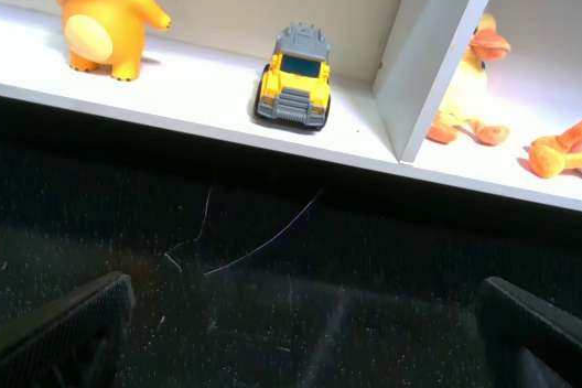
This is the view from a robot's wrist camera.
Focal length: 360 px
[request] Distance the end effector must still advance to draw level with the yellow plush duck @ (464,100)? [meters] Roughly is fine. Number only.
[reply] 0.29
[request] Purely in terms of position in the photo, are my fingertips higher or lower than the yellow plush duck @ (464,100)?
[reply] lower
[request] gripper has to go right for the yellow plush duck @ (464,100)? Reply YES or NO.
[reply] YES
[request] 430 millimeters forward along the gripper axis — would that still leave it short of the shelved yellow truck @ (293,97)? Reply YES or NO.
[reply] NO
